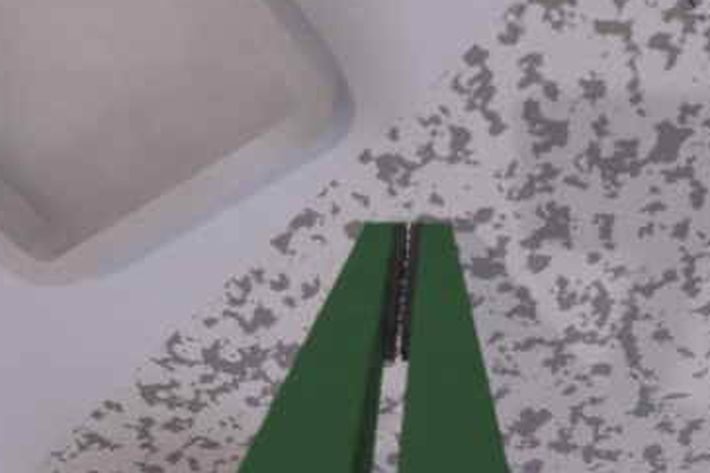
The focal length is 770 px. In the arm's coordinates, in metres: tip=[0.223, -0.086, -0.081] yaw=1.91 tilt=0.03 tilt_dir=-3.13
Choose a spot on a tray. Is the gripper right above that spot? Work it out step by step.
Tray: pixel (47, 12)
Going straight down, the gripper lands at: (412, 201)
Offset right in the image: about -0.075 m
Offset up in the image: about 0.047 m
Image right, in the arm's axes = (cos(yaw), sin(yaw)) = (cos(1.91), sin(1.91)) = (-0.333, 0.943)
Image up, in the arm's axes = (-sin(yaw), cos(yaw)) = (-0.943, -0.333)
Move = offset right * image right + offset up * image up = -0.075 * (-0.333, 0.943) + 0.047 * (-0.943, -0.333) = (-0.019, -0.086) m
Goal = tip + move = (0.223, -0.086) + (-0.019, -0.086) = (0.204, -0.172) m
Length of the move = sqrt((-0.019)^2 + (-0.086)^2) = 0.088 m
Lined up (within 0.02 m)? 0.088 >= 0.02, so no
